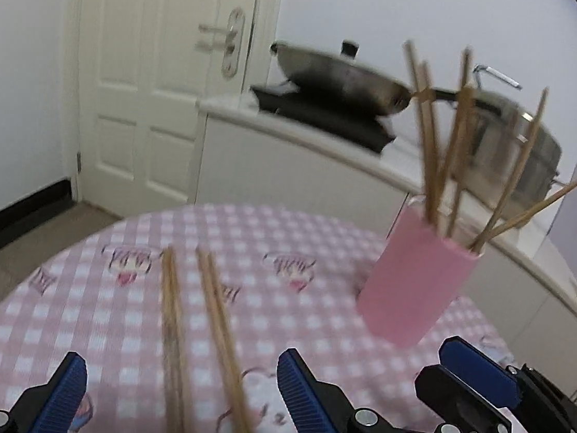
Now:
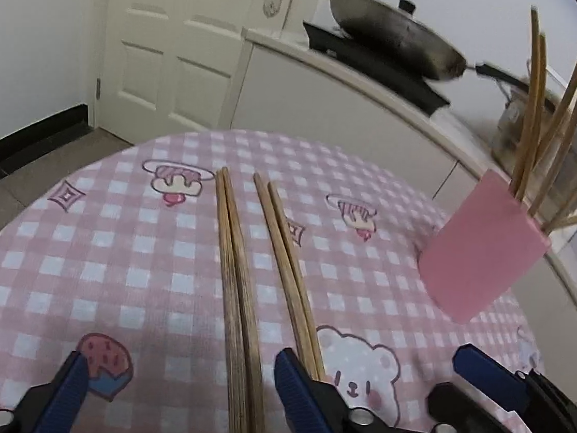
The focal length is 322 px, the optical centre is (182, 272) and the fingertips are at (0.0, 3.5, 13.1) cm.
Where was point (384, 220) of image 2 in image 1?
[322, 268]
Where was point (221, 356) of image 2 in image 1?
[160, 398]
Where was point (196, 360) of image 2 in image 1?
[141, 401]
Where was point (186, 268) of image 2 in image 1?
[134, 333]
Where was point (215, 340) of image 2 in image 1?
[156, 386]
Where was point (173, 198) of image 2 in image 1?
[126, 276]
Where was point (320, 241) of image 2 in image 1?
[253, 298]
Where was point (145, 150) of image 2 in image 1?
[105, 237]
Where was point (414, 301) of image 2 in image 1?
[349, 337]
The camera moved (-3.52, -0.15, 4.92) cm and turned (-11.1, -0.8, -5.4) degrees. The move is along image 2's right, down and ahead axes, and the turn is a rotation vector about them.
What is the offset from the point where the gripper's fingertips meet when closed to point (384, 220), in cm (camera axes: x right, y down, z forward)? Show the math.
Match in image 1: (322, 268)
Lens distortion: too large to triangulate
Depth by eye ≈ 24.7 cm
Right of the camera ≈ 18.3 cm
Down from the camera ≈ -4.7 cm
From the fingertips = (right, down, depth) - fingertips = (18.3, -4.7, 24.7) - (0.0, 3.5, 13.1) = (18.3, -8.2, 11.6) cm
Would closing now pinch that exact spot? no
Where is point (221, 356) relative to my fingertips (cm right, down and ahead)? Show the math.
Match in image 1: (160, 398)
Lens distortion: small
With the camera's turn undone = (160, 398) rotated by (11.1, 0.8, 5.4) degrees = (157, 328)
Shift in x = 157 - 221 = -64 px
Pixels from centre = 157 - 182 = -25 px
Depth = (focal length · move right - pixels from centre · move ahead) / shift = (322 · (-3.52) - (-25) · 4.92) / (-64) = (-1133.44 - (-123)) / (-64) = -1010.44 / (-64) = 15.8 cm
Right of the camera ≈ 1.9 cm
Down from the camera ≈ 4.3 cm
From the fingertips = (right, down, depth) - fingertips = (1.9, 4.3, 15.8) - (0.0, 3.5, 13.1) = (1.9, 0.8, 2.7) cm
Would closing now pinch that exact spot? no
